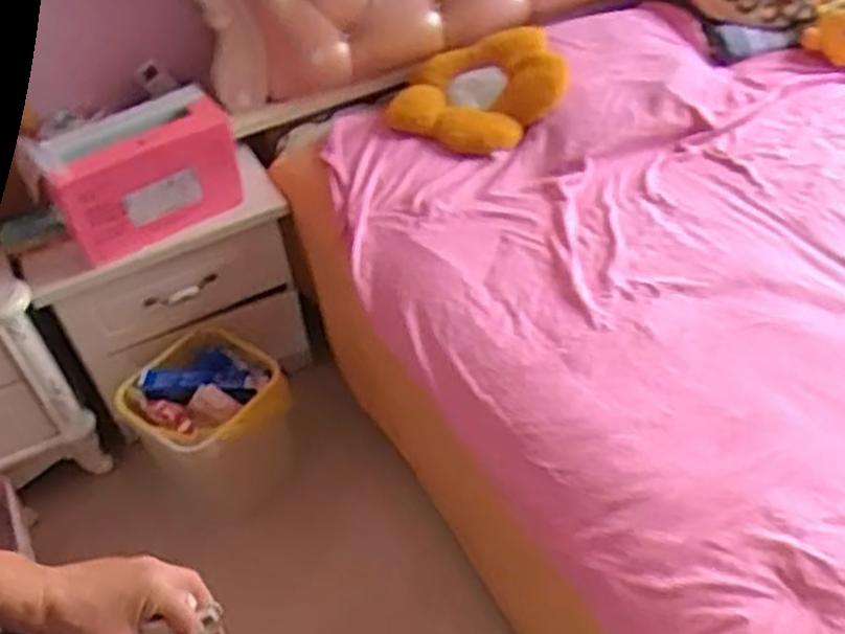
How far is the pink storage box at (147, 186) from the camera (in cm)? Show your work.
Opposite edges: (53, 206), (234, 138)
Real size: about 33.6 cm
Size in the image = sqrt((234 - 53)^2 + (206 - 138)^2) = 193 px
Focal length: about 840 px
Distance = focal length * real size / size in the image = 840 * 33.6 / 193 = 146.2 cm
